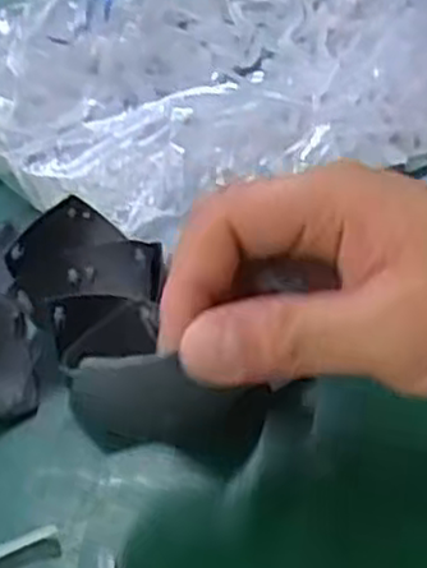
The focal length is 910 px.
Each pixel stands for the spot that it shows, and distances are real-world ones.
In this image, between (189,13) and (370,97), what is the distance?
0.168 m

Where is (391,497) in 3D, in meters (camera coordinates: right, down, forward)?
(0.071, 0.085, 0.354)

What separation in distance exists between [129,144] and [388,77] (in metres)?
0.166

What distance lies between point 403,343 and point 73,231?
0.202m

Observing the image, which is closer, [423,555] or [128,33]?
[423,555]

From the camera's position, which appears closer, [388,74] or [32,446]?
[32,446]

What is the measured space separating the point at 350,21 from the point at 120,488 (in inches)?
14.82

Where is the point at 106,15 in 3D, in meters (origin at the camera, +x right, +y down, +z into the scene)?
(-0.061, -0.153, 0.533)

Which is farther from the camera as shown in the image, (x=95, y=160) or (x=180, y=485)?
(x=95, y=160)

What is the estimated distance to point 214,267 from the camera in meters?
0.281

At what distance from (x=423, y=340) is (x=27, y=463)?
17.5cm

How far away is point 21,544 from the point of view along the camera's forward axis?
0.336 meters

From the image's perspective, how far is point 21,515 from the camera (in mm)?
347

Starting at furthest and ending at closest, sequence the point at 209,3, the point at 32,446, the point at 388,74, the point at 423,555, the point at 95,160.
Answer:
the point at 209,3, the point at 388,74, the point at 95,160, the point at 32,446, the point at 423,555

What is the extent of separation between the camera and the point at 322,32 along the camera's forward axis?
1.981 feet

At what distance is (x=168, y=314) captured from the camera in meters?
0.287

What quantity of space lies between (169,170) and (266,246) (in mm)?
167

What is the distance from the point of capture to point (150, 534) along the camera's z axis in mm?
340

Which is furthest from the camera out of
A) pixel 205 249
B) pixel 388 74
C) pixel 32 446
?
pixel 388 74

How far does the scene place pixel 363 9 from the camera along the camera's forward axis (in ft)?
2.007

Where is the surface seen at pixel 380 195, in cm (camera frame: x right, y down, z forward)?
(5.2, -2.7, 28.6)

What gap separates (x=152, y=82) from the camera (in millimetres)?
575

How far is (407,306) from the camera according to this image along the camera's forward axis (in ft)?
0.907
